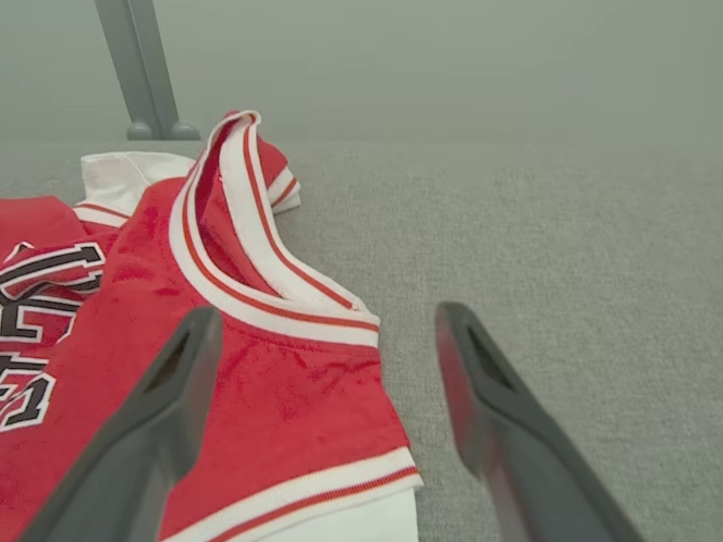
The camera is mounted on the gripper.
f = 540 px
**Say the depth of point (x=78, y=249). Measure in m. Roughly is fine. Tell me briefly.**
The distance from the camera to point (x=78, y=249) is 0.25m.

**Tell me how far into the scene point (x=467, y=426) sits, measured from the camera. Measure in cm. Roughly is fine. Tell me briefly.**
From where the picture was taken, point (x=467, y=426) is about 9cm away.

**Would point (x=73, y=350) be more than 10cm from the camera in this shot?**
Yep

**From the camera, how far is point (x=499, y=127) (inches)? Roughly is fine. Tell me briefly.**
The distance between the lens and point (x=499, y=127) is 29in.

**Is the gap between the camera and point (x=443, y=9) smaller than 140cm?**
Yep

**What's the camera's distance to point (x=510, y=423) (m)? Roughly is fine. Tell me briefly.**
Point (x=510, y=423) appears at a camera distance of 0.08m.

